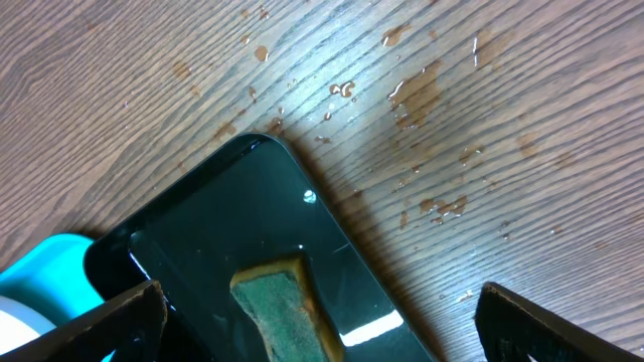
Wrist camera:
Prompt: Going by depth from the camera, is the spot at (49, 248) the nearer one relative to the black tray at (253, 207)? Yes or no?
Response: No

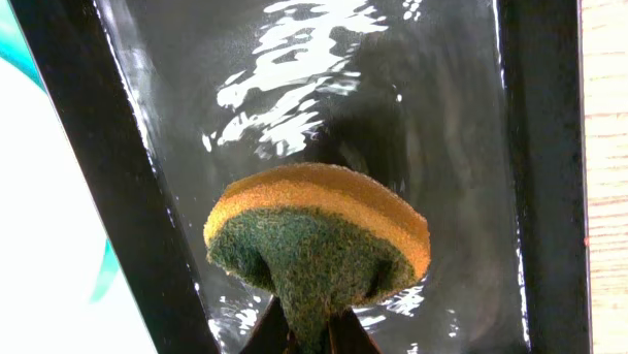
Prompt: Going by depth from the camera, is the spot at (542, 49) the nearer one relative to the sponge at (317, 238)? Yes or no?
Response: No

